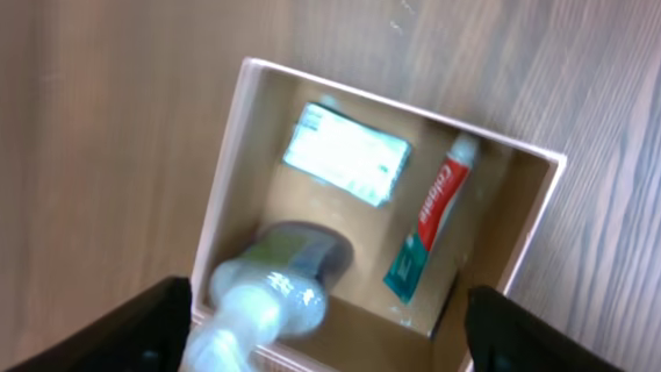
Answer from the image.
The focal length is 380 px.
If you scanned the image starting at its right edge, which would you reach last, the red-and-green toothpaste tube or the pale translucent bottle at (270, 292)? the pale translucent bottle
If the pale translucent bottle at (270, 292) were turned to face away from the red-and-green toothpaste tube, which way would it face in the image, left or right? left
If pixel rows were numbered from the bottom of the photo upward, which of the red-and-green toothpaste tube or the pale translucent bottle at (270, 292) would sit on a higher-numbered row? the red-and-green toothpaste tube
